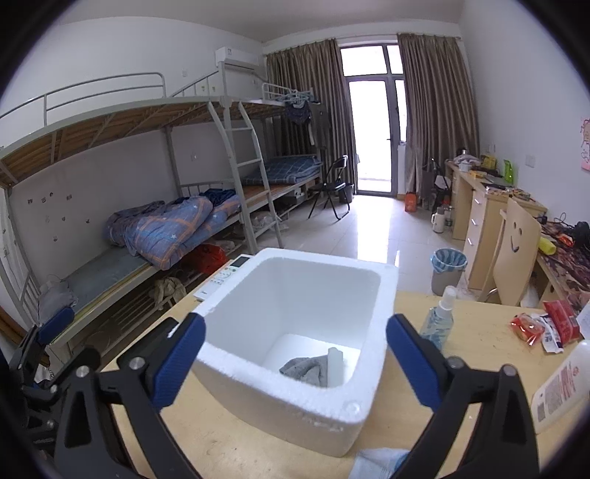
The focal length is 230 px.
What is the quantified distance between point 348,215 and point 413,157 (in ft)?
4.553

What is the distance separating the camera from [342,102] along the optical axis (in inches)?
113.73

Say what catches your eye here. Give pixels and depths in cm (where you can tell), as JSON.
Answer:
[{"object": "white bottle", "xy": [561, 387]}, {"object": "wooden bench", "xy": [485, 344]}, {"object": "grey cloth", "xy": [308, 369], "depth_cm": 25.9}, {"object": "white foam box", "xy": [254, 383], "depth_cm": 12.8}, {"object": "clear spray bottle", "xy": [437, 319]}]

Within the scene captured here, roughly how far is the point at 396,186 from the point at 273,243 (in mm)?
2287

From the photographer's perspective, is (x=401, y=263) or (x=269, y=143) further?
(x=269, y=143)

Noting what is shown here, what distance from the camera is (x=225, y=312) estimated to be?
0.712 feet

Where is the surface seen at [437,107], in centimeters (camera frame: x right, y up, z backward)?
(198.9, 200.9, -220.6)

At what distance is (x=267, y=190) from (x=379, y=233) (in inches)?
49.09

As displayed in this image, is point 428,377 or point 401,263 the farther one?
point 401,263

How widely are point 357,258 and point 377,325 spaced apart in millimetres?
1838

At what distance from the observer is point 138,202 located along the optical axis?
1904mm

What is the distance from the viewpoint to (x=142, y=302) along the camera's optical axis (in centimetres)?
151.0

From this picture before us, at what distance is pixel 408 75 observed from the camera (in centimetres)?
218.1

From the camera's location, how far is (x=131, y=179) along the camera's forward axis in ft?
5.780

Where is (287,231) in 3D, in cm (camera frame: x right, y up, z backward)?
(-9.1, 22.3, -258.2)

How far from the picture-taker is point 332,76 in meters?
2.698

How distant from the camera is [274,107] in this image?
2.281m
